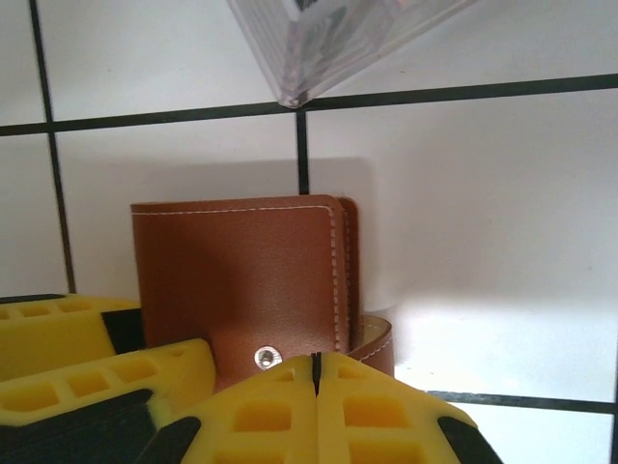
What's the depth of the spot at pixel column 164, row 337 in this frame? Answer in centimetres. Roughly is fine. around 13 centimetres
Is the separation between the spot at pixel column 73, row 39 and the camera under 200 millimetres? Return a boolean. true
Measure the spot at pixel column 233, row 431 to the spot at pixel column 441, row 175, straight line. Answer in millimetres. around 95 millimetres
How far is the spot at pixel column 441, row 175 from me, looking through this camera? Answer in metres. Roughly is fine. around 0.12 metres
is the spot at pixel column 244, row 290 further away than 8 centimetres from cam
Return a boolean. true
